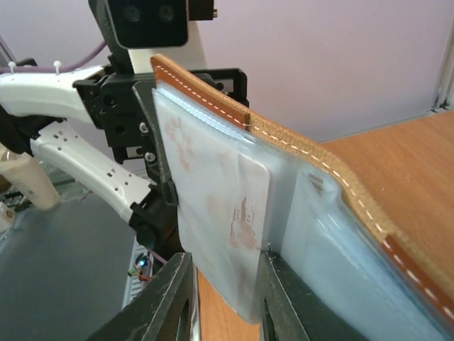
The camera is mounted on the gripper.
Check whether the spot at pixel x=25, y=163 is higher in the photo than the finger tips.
Yes.
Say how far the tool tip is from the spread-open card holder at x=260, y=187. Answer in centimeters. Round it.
Approx. 3 centimeters.
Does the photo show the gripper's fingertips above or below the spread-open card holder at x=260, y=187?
Below.
